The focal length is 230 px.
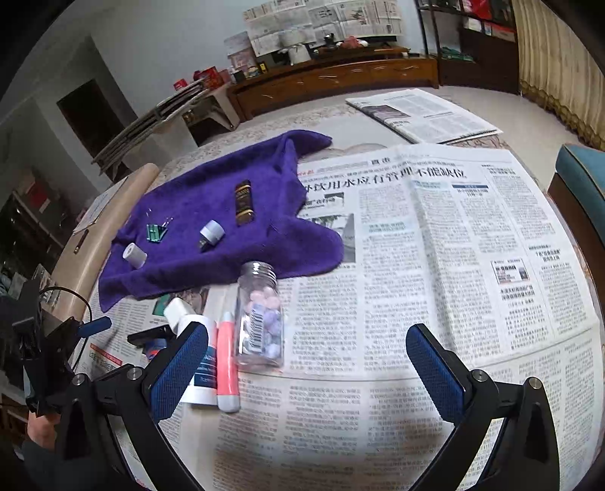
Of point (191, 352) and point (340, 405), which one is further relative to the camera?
point (340, 405)

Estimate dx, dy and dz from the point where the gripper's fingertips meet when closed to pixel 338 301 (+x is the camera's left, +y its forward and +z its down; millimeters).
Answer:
(-24, 52, -2)

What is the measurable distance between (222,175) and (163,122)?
1.134 m

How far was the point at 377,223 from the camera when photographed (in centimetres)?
21.3

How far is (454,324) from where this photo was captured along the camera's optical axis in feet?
0.455

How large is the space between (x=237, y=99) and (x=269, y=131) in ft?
5.846

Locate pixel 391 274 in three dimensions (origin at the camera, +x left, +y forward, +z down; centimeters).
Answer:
(-6.8, 18.0, 1.3)

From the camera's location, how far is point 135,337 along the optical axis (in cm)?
19.7

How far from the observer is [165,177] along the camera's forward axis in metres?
0.501

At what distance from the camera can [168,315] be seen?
0.625 ft

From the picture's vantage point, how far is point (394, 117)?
32.2 cm

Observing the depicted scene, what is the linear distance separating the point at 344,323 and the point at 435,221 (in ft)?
0.408

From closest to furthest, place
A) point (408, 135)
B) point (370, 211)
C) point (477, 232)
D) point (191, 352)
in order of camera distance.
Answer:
point (191, 352), point (477, 232), point (370, 211), point (408, 135)

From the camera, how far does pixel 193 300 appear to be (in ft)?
0.743

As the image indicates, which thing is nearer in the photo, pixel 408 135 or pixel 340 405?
pixel 340 405

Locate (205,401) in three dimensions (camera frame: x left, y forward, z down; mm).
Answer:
(73, 133, 103)

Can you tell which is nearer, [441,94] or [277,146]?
[277,146]

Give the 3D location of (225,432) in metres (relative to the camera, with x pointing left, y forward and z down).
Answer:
(0.065, 0.139, 0.140)

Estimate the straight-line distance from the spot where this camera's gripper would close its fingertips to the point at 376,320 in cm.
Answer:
6.1

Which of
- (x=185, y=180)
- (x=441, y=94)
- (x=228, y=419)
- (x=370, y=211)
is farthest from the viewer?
(x=441, y=94)

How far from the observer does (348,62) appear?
54.24 inches

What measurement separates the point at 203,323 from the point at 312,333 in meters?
0.089

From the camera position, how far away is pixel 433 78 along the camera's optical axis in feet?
4.305

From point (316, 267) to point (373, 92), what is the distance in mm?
1968

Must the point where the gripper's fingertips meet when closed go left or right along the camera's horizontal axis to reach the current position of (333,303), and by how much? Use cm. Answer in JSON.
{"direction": "right", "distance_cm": 2.0}

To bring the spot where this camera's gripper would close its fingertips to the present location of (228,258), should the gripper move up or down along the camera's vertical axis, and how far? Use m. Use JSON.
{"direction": "up", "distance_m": 0.036}

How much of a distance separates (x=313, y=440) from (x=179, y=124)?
181.9cm
